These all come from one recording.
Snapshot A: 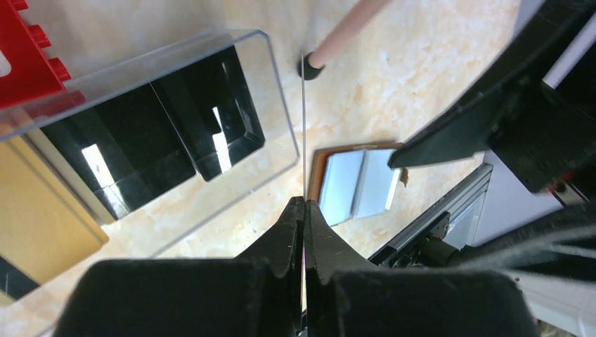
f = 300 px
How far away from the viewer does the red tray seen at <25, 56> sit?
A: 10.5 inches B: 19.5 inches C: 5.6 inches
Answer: C
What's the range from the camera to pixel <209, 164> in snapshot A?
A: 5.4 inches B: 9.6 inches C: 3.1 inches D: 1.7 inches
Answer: B
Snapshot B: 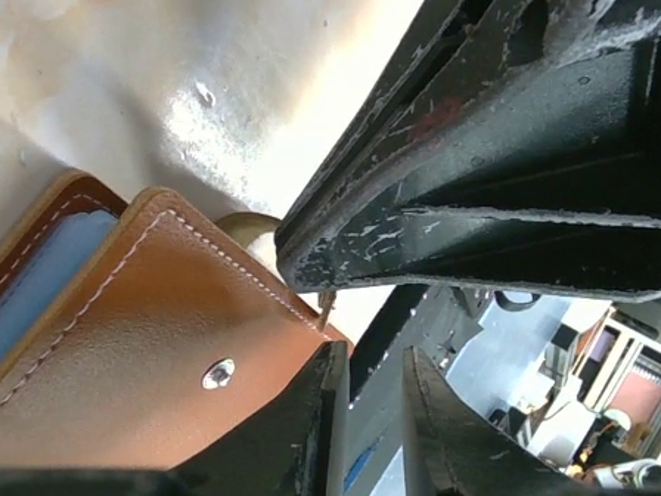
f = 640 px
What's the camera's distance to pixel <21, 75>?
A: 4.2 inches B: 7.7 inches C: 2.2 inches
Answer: A
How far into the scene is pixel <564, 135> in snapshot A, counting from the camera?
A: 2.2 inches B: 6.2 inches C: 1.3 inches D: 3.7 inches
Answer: B
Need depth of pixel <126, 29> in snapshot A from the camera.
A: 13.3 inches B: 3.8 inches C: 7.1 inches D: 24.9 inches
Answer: C
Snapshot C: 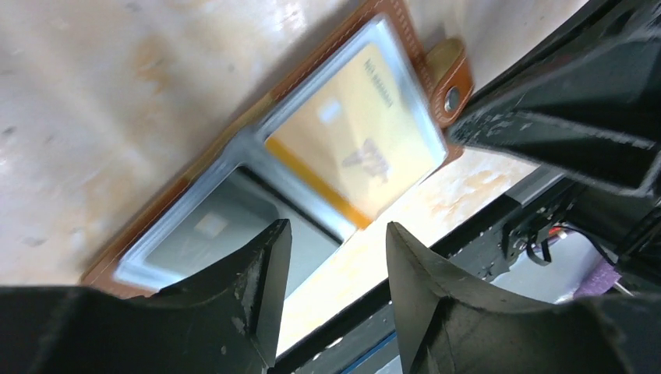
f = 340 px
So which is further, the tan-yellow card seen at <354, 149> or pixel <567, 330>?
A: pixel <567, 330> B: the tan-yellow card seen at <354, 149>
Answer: B
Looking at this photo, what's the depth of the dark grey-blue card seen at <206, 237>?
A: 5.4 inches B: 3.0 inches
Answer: A
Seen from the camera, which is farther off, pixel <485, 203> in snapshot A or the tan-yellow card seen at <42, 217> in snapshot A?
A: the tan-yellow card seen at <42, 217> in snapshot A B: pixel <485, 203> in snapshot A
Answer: B
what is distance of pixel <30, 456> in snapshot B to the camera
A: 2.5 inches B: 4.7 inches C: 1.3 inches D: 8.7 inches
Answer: B
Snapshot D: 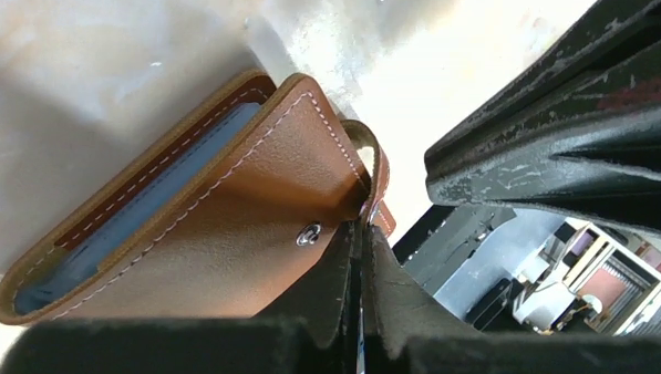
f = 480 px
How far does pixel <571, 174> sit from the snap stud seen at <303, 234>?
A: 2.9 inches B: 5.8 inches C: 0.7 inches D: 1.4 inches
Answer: A
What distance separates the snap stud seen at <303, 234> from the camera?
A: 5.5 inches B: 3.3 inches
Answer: A
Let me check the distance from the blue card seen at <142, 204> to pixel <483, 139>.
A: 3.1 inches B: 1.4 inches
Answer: A
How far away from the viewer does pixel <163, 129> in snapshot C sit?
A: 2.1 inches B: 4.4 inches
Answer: B
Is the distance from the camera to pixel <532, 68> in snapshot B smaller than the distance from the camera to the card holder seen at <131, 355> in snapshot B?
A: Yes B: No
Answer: A
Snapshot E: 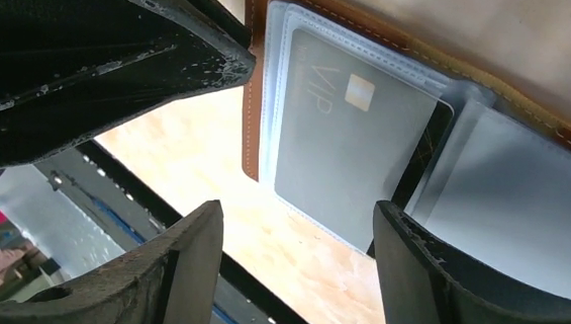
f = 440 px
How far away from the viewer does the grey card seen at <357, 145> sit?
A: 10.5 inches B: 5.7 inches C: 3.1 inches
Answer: B
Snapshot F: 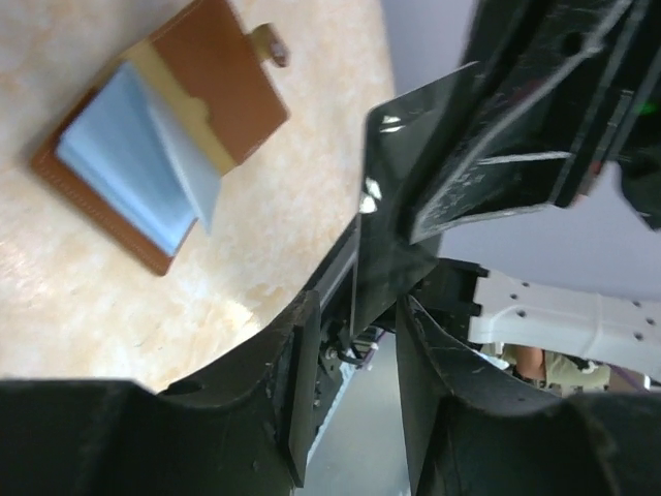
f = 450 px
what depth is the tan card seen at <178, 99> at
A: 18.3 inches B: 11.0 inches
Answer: B
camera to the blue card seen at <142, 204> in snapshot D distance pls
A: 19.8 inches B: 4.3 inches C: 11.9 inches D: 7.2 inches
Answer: B
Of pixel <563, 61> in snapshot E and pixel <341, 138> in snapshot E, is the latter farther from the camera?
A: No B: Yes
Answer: B
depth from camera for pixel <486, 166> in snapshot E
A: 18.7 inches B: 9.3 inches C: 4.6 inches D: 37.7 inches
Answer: C
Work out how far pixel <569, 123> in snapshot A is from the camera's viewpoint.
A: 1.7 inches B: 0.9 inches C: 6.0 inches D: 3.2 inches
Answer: C
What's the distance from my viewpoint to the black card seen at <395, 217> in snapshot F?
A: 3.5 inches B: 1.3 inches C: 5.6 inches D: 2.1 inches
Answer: C
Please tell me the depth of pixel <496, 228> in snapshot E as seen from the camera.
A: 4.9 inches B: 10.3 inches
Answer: A
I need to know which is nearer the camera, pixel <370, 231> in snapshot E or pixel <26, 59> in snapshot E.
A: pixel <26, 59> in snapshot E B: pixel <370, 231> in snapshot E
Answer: A
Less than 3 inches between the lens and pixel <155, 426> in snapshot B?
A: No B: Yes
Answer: A
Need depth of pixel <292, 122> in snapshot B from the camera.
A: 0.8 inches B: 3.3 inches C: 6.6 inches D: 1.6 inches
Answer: C
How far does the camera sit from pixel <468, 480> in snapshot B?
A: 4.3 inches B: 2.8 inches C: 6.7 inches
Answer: B
